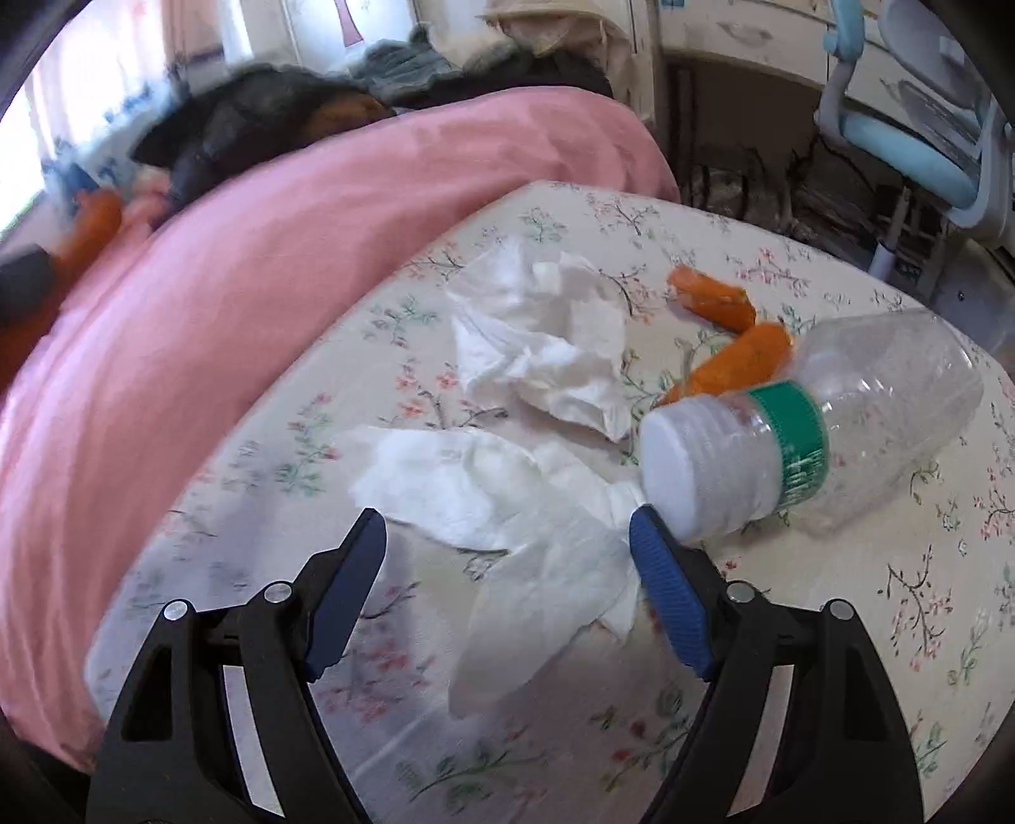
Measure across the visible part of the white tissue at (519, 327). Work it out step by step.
True span ≈ 6.7 cm
Edge pixels: (455, 309), (621, 356)
Span in the image = √((621 − 455)² + (356 − 309)²) = 173 px
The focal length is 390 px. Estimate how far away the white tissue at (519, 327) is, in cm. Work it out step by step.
Depth = focal length × true span ÷ span in the image = 390 × 6.7 ÷ 173 = 15.1 cm
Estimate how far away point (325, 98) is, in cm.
50.6
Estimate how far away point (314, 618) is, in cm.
6.4
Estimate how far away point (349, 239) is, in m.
0.204
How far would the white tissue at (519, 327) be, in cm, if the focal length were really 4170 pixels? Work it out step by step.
Depth = focal length × true span ÷ span in the image = 4170 × 6.7 ÷ 173 = 161.5 cm
